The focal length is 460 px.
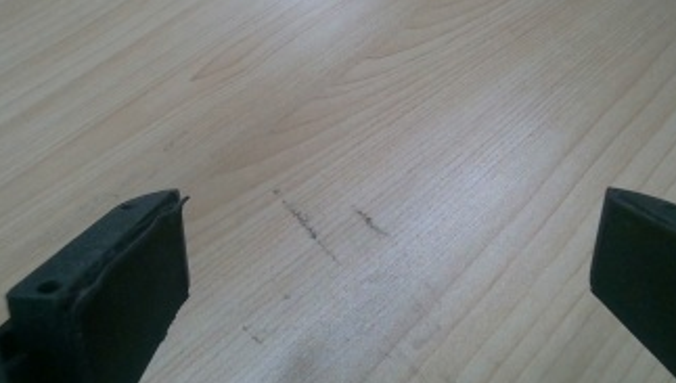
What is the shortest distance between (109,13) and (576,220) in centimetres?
26.4

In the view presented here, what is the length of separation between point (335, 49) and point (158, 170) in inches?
4.18

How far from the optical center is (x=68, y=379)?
0.208 ft

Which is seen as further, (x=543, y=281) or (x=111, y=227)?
(x=543, y=281)

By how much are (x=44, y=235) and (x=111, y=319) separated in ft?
0.51

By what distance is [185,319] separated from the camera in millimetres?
174

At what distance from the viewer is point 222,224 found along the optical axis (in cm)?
19.2

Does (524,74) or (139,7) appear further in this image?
(139,7)

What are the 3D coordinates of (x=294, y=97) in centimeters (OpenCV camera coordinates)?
(-2.1, -4.6, 22.0)

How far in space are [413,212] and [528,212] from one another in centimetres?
4.7

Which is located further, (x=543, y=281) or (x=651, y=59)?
(x=651, y=59)

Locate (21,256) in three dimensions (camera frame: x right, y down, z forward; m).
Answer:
(-0.133, 0.027, 0.191)

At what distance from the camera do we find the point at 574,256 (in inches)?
6.91

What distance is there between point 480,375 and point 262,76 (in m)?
0.17

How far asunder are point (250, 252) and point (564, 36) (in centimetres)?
18.7

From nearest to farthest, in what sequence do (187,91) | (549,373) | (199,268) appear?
1. (549,373)
2. (199,268)
3. (187,91)

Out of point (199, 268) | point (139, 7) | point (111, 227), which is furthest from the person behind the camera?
point (139, 7)

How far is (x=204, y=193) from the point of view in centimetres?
19.9

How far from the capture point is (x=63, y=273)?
66 mm

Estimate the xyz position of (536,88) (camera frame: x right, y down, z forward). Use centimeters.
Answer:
(9.4, -4.9, 21.3)

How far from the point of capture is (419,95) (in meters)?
0.22

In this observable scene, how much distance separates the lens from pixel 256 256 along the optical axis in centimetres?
18.4

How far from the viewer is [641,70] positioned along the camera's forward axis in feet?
0.70
